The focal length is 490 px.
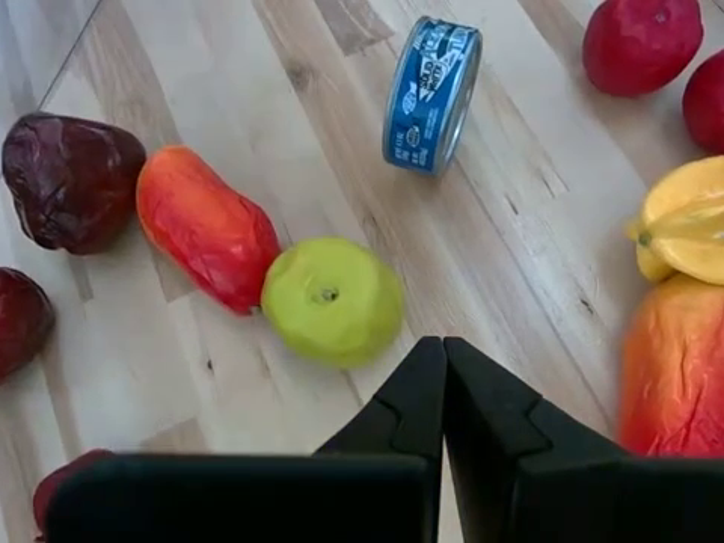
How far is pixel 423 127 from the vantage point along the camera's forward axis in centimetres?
26.0

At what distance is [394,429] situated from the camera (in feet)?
0.213

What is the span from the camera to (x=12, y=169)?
0.289 m

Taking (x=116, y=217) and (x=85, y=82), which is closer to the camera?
(x=116, y=217)

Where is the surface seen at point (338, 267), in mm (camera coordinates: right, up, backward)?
(-11, 2, -248)

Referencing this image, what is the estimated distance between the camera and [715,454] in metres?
0.213

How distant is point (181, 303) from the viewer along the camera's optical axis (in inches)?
12.65

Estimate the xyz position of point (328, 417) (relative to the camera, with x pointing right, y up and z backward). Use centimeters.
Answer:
(-1.9, -8.5, -28.9)

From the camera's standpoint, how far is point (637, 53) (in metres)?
0.272

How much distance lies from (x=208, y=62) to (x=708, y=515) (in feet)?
1.324

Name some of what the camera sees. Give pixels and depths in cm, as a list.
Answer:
- blue can (433, 94): 25.3 cm

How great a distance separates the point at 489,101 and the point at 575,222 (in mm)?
102

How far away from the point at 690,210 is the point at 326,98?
24.0cm

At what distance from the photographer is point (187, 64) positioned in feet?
1.225

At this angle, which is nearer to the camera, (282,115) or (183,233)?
(183,233)

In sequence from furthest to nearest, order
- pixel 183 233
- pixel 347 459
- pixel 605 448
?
pixel 183 233 > pixel 605 448 > pixel 347 459

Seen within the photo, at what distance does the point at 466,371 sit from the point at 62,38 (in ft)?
1.464

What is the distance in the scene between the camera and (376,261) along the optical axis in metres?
0.250
